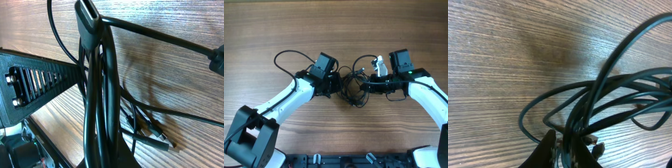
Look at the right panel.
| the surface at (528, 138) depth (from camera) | 6 inches |
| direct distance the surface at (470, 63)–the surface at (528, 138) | 3 inches |
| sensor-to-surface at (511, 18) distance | 5 inches |
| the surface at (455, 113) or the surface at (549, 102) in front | The surface at (455, 113) |
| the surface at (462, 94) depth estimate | 5 inches |
